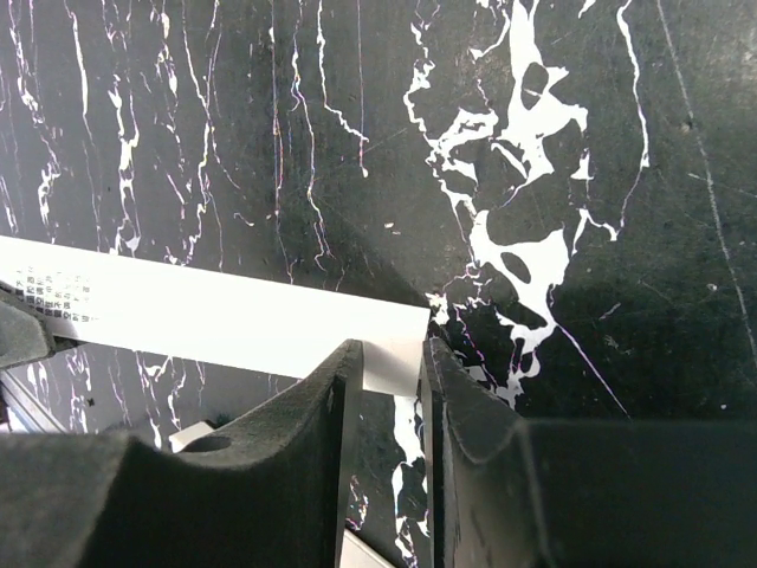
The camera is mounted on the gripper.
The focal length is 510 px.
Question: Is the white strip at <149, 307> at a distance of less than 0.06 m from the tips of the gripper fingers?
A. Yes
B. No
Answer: B. No

